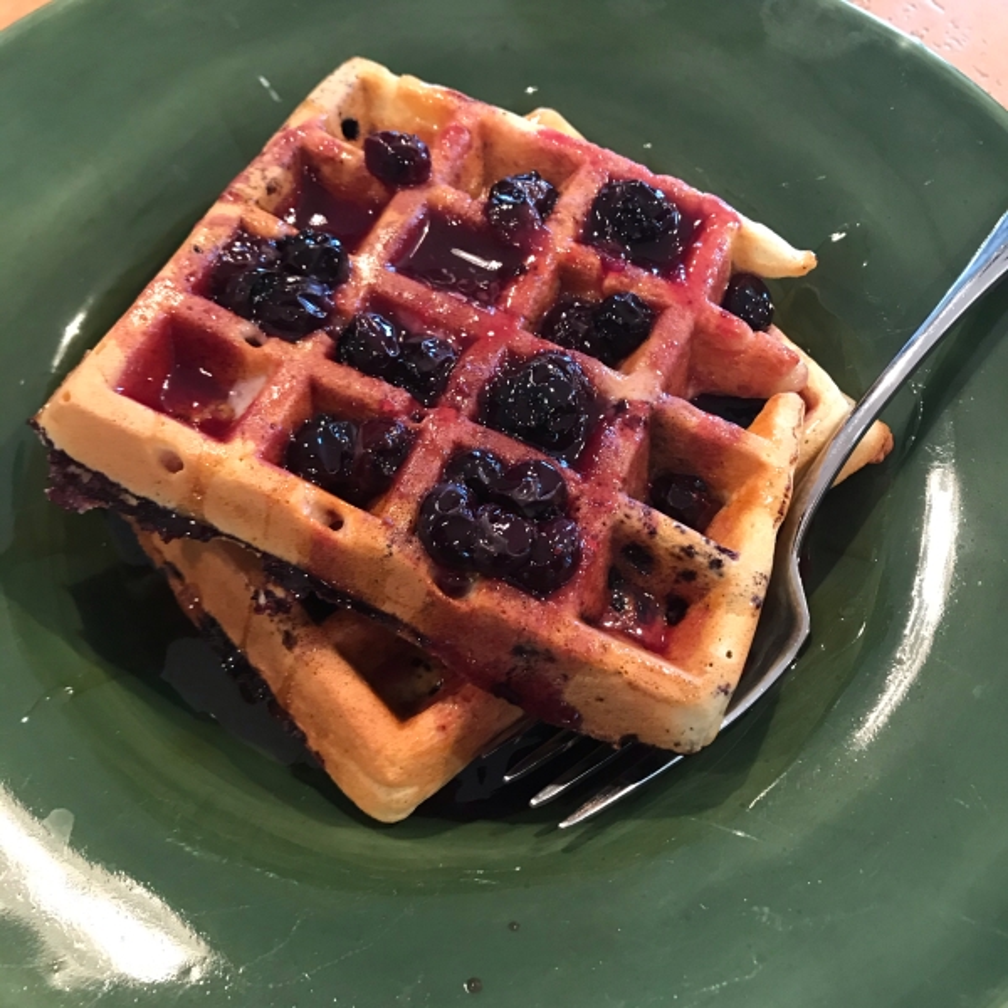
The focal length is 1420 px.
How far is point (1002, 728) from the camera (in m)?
0.224
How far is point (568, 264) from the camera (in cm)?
23.8
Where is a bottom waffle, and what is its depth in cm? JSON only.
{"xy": [341, 681], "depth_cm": 22.5}
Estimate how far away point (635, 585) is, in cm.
22.8
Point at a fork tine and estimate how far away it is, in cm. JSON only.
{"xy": [625, 783], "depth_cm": 23.3}
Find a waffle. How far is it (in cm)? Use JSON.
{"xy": [257, 390], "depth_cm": 22.7}
